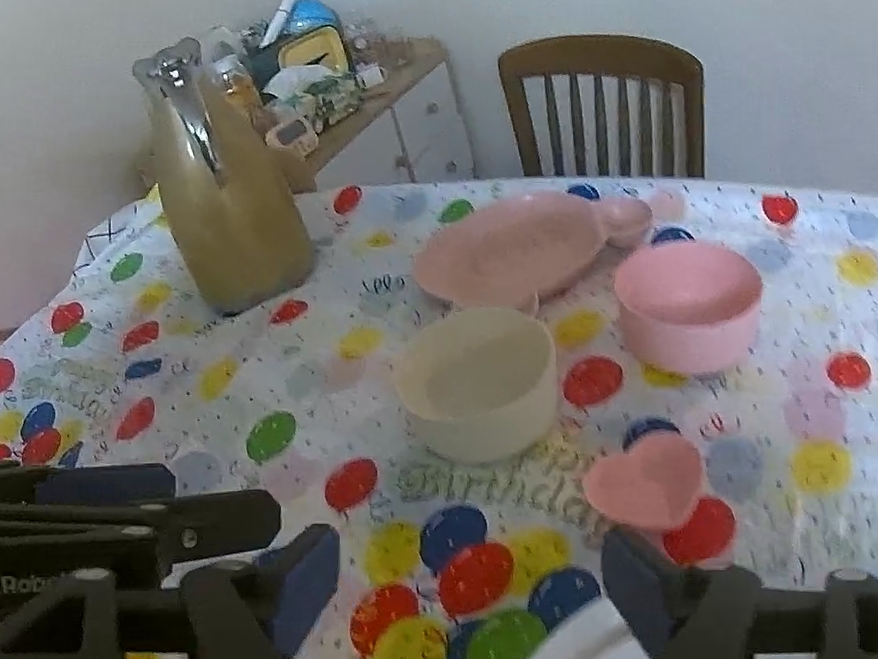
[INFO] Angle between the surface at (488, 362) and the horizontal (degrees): 42 degrees
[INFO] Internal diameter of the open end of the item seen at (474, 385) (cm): 10 centimetres
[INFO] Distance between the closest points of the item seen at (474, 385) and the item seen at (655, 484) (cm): 4 centimetres
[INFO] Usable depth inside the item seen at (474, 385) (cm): 4 centimetres
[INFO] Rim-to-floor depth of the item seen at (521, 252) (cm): 2 centimetres
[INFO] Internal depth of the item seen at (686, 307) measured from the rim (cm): 4 centimetres
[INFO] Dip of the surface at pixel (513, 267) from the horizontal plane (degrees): 2 degrees
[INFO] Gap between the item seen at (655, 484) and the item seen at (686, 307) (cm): 6 centimetres
